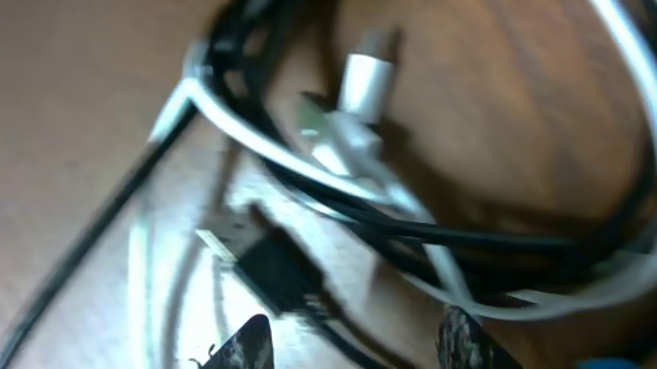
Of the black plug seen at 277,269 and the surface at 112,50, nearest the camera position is the black plug seen at 277,269.
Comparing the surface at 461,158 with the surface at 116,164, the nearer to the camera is the surface at 461,158.
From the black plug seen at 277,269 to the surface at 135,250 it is 5.5 cm.
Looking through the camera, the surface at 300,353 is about 12.9 cm away.
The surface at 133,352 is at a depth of 14.8 cm.
